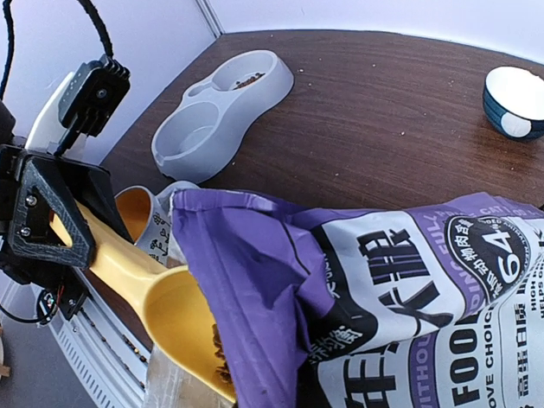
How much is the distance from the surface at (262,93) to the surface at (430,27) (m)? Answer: 0.387 meters
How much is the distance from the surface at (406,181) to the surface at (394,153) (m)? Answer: 0.046 meters
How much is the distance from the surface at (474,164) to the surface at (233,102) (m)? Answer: 0.362 meters
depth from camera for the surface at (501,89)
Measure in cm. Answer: 27.6 centimeters
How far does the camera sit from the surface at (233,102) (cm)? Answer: 44.5 centimeters
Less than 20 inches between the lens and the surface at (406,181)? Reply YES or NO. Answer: YES
